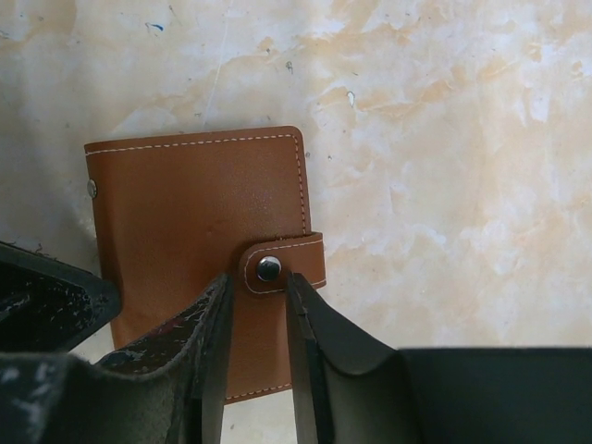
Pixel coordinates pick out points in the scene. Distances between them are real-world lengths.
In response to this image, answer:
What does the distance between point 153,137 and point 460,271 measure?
0.514 feet

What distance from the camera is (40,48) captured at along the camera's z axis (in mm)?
136

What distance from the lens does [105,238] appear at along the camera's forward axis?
5.48 inches

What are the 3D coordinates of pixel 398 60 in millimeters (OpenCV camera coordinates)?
(45, -72, 182)

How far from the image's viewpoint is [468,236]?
0.665ft

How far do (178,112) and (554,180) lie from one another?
0.194 m

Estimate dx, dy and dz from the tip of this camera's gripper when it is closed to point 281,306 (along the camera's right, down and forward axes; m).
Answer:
(0.007, 0.012, 0.010)

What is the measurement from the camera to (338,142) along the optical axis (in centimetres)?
17.6

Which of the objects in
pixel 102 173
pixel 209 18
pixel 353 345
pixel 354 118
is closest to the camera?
pixel 353 345

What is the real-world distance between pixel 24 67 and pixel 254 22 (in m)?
0.087

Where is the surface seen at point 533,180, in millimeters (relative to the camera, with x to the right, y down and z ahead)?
(122, -21, 213)

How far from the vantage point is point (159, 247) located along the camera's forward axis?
142mm

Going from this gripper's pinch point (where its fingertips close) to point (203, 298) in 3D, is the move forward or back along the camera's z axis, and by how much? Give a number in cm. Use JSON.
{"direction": "back", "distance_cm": 3.4}

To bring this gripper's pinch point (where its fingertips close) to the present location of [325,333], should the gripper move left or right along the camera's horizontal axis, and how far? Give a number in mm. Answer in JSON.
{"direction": "right", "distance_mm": 20}

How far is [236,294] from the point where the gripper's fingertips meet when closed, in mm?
12

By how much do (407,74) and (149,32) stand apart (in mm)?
112

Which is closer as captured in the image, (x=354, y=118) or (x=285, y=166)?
(x=285, y=166)

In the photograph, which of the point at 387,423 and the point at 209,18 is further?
the point at 209,18

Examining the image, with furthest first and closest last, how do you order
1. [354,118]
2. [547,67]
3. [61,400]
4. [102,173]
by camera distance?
1. [547,67]
2. [354,118]
3. [102,173]
4. [61,400]

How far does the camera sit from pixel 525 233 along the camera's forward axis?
8.45 inches

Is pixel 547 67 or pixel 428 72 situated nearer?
pixel 428 72

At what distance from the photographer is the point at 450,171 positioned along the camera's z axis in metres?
0.196

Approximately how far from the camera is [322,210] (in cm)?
17.7

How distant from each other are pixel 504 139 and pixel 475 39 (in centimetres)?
5.0

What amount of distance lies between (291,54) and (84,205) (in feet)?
0.336

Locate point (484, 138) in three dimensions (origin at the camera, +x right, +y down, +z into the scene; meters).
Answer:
(0.092, -0.041, 0.201)

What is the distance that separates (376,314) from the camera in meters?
0.190
